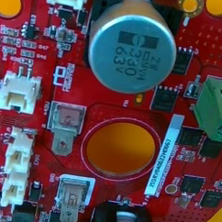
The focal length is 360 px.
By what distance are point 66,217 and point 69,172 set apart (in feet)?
0.049

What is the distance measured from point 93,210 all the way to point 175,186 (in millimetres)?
26

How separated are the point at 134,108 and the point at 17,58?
3.4 centimetres

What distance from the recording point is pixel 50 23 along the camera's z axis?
8.9 centimetres

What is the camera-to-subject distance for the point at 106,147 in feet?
0.384

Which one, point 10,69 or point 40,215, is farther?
point 40,215

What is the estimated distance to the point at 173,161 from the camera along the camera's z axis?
4.32 inches

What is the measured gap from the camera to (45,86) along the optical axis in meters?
0.098

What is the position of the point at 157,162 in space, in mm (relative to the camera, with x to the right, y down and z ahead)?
(14, 15, 110)

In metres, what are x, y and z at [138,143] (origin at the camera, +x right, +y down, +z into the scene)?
(0.009, 0.010, 0.118)

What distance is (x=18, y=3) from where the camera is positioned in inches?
4.14

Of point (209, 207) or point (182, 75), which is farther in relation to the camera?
point (209, 207)

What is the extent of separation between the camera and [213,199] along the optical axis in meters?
0.119

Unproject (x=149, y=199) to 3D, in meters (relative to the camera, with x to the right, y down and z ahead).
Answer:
(0.012, 0.028, 0.117)

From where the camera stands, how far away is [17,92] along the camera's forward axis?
93mm

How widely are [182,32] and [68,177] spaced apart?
5.5 centimetres

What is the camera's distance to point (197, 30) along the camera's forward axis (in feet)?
0.301

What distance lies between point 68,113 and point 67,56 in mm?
17

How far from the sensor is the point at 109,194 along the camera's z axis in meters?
0.115
